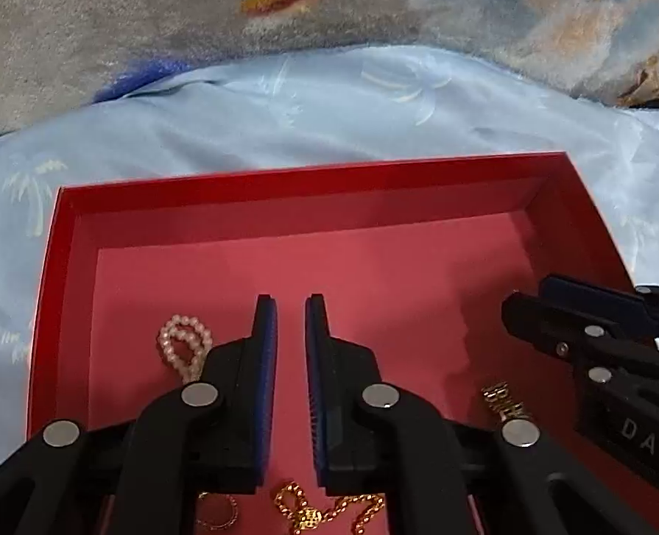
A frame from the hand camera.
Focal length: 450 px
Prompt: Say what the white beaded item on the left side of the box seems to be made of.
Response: Pearls or pearl-like beads

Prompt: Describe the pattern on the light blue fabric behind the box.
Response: Pale palm tree shapes

Prompt: Depth reading at the red box near (x=305, y=179)? Roughly is fine.
Response: around 187 mm

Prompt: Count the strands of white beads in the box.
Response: There is one bunch of white beads in the box.

